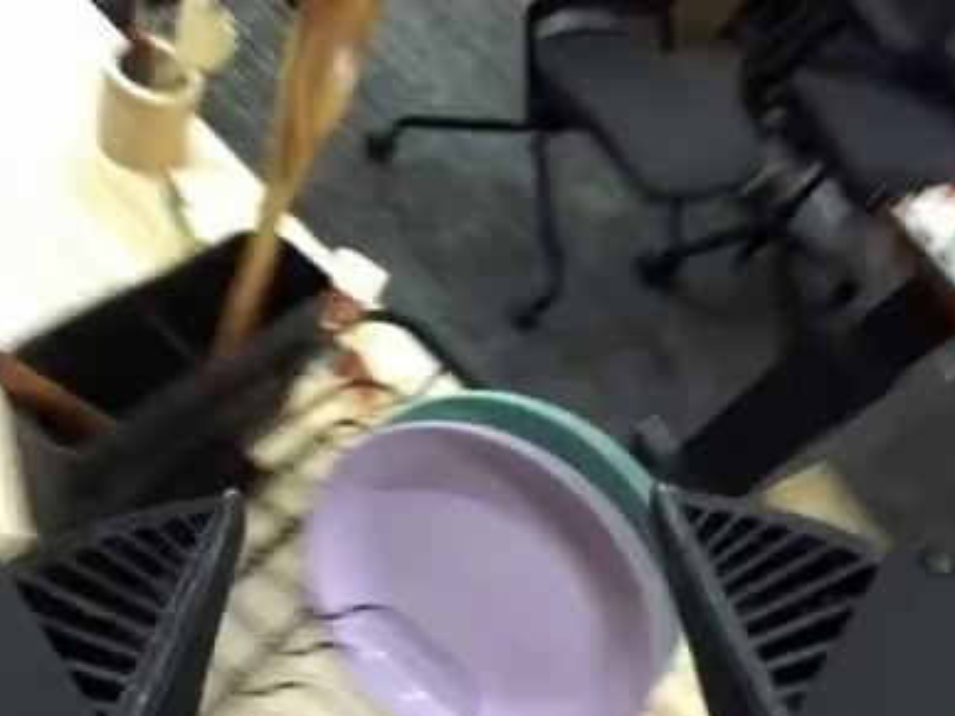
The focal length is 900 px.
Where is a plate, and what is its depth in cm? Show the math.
Location: (479, 593)
Endpoints: (319, 500), (653, 682)
Span in pixels = √((653 − 319)² + (682 − 500)²) = 380 px
Physical span ≈ 17.5 cm
Distance = focal length × physical span / span in pixels = 900 × 17.5 / 380 = 41.4 cm
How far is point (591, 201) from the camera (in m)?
2.37
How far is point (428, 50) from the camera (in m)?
2.47
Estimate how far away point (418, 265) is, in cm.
197.2
